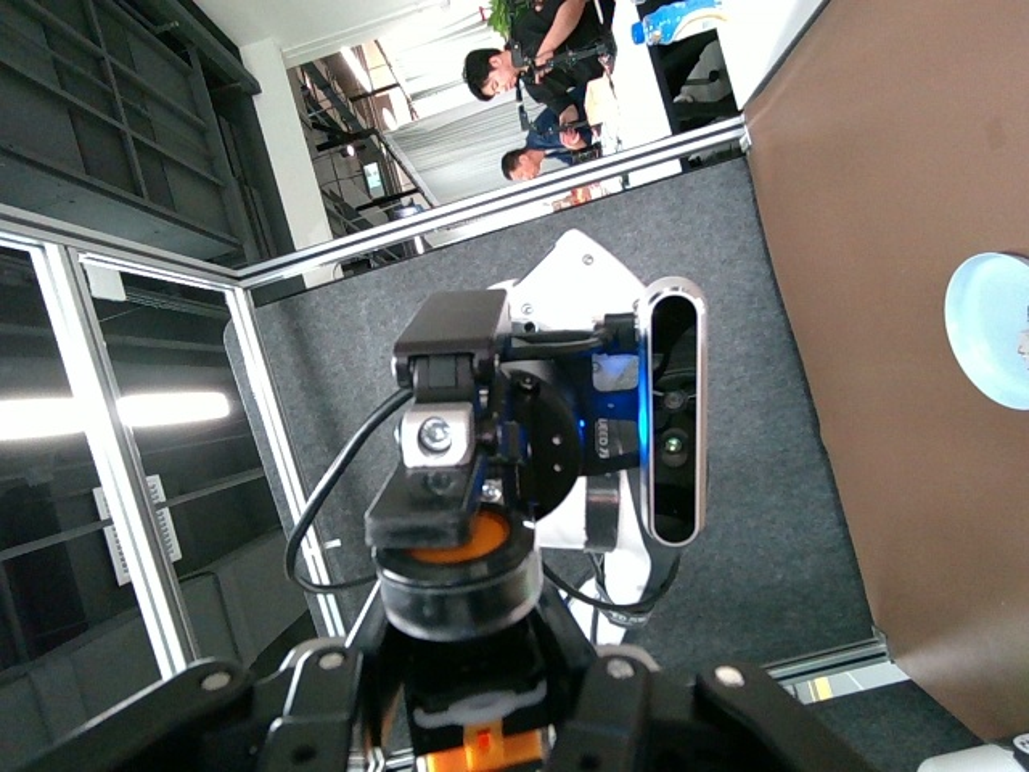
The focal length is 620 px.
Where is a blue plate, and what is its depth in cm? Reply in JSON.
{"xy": [988, 309], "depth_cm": 73.0}
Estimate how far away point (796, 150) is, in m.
1.11
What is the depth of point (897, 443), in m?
1.05
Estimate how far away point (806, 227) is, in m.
1.16
